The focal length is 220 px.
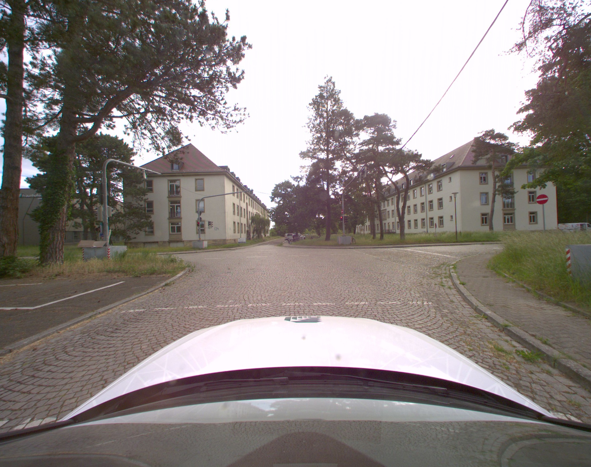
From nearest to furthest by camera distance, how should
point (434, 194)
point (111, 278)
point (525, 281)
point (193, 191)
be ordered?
1. point (525, 281)
2. point (111, 278)
3. point (193, 191)
4. point (434, 194)

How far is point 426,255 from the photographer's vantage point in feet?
44.9

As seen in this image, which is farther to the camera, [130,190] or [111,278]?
[130,190]

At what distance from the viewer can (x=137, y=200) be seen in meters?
36.3

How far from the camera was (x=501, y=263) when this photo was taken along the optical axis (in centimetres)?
778

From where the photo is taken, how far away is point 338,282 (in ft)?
22.7

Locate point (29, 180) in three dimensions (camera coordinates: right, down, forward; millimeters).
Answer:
(-32105, -6102, 26311)

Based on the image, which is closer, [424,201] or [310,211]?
[310,211]

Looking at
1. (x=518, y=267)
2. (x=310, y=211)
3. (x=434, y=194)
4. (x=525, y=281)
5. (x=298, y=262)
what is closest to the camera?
(x=525, y=281)

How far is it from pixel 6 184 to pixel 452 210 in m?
50.3

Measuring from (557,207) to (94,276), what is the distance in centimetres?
6028

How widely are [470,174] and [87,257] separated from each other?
49.6m

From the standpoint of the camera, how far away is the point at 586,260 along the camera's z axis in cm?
414

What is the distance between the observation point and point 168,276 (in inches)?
325

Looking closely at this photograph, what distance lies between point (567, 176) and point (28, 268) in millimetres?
29807

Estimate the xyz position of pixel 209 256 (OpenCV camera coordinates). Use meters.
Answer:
(-7.05, 1.88, 17.23)

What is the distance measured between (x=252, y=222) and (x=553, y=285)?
5332 centimetres

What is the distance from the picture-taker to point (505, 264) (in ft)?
24.3

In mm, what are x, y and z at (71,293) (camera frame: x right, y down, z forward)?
(-6399, 1691, 6213)

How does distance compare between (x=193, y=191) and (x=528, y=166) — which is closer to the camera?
(x=528, y=166)

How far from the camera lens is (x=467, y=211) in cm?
3766

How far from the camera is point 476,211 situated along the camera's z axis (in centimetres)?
3768

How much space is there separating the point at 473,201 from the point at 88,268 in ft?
159
